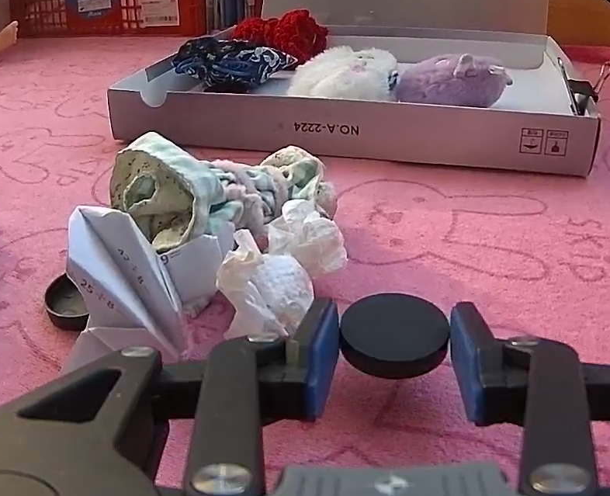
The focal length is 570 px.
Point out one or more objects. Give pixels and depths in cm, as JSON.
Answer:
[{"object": "rigid black disc", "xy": [394, 334], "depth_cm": 13.3}]

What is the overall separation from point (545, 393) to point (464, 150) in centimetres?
24.4

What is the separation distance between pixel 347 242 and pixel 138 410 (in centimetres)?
17.9

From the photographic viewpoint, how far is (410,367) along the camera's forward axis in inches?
5.02

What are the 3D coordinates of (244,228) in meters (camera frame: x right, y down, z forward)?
(-0.022, -0.007, 0.210)

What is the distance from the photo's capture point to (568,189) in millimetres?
284

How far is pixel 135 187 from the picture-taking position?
0.211 meters

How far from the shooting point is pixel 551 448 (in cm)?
6.3

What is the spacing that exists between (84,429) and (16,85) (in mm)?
562

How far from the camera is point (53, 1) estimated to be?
2.459 feet

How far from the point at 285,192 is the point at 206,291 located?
5.9 cm

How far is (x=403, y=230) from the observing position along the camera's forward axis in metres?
0.261

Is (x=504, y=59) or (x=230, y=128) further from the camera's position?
(x=504, y=59)

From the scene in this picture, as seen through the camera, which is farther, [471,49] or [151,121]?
[471,49]

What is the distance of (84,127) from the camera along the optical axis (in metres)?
0.397

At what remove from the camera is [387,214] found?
0.273m

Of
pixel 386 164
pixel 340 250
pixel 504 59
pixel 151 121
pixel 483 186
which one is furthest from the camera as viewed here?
pixel 504 59

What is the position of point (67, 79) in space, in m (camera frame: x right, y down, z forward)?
(-0.243, -0.159, 0.529)
